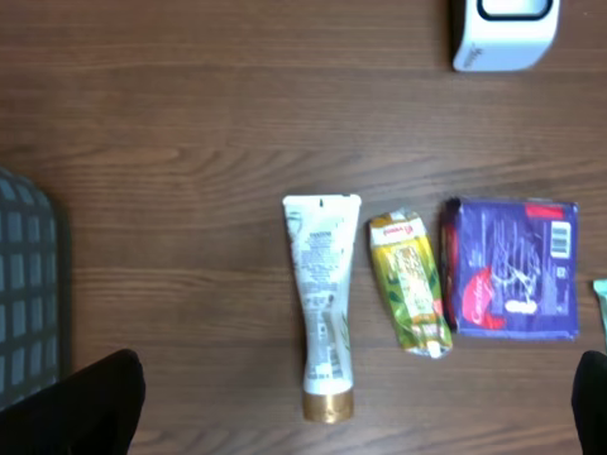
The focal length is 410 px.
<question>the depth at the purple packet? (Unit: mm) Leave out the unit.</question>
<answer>373</answer>
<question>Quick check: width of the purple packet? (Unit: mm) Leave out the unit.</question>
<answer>122</answer>
